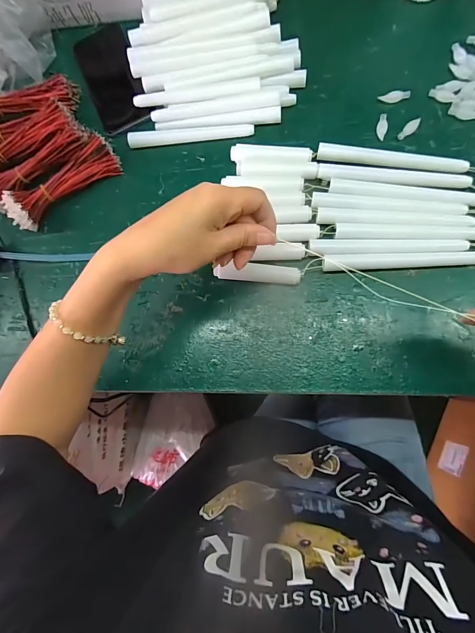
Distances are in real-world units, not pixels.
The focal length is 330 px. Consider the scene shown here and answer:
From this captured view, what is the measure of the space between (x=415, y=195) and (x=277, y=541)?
339mm

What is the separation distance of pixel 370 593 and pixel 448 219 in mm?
318

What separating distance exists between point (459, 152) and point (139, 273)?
0.35m

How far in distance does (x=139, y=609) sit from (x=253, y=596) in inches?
2.68

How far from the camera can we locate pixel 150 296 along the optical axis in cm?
36.4

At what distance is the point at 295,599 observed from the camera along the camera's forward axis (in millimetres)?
201

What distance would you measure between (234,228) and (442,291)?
0.738ft

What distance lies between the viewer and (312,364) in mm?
331

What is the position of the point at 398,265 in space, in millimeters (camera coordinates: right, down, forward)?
(162, -53, 334)

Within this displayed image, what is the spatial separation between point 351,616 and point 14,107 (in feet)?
1.98

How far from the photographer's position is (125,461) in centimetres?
98.3

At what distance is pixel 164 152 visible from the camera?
388 mm

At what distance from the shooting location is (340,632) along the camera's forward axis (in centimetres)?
18.3

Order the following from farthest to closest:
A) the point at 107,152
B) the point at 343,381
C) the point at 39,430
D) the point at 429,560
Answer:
the point at 107,152 > the point at 343,381 > the point at 39,430 > the point at 429,560

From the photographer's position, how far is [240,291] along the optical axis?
0.35 metres

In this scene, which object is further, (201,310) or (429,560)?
(201,310)

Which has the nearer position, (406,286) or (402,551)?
(402,551)

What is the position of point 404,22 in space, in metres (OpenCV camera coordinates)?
(0.192, -0.342, 0.377)

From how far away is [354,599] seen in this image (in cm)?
20.2

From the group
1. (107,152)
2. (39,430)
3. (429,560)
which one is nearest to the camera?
(429,560)

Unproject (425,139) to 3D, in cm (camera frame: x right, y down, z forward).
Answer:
(20.1, -19.1, 35.3)

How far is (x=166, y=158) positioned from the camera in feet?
1.26

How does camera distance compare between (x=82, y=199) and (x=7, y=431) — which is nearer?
(x=7, y=431)
